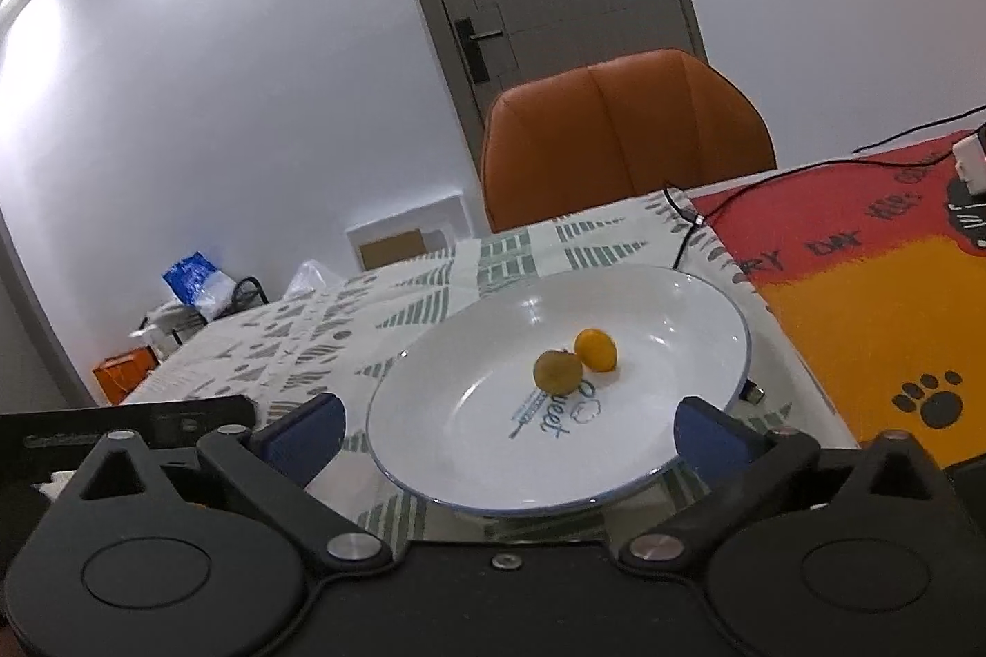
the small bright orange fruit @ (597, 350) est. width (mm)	25
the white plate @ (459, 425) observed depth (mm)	296
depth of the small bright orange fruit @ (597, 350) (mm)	298
